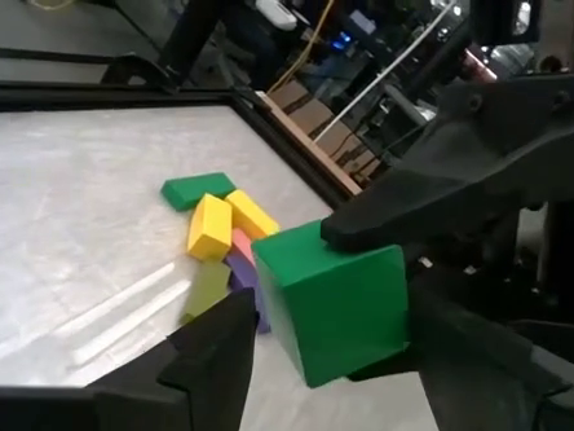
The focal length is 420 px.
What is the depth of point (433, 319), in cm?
8.8
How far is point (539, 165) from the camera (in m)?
0.108
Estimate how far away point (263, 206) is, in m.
0.514
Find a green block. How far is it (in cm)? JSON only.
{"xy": [335, 295], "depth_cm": 9.7}
